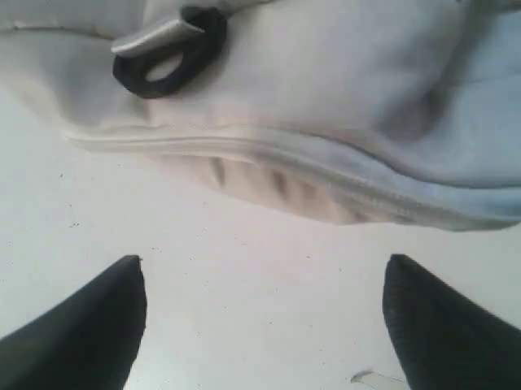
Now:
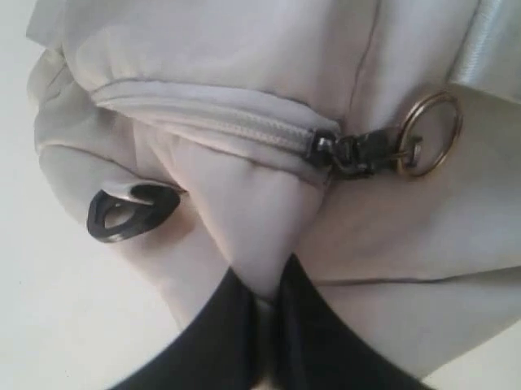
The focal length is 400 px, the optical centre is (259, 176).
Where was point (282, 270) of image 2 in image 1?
on the gripper
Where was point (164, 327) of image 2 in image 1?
[30, 211]
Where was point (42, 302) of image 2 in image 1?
out of view
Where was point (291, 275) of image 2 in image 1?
on the gripper
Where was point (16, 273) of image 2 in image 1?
out of view
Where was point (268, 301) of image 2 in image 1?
on the gripper
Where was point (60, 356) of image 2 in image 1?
out of view
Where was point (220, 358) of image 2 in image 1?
on the gripper
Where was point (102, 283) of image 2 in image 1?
out of view
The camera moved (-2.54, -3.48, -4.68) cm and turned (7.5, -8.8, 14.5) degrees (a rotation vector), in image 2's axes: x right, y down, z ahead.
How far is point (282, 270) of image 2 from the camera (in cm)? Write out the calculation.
In image 1: it moves with the camera, so can't triangulate
Depth ~ 10.2 cm
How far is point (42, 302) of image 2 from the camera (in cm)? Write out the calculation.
In image 1: out of view, so can't triangulate
Depth ~ 49.4 cm
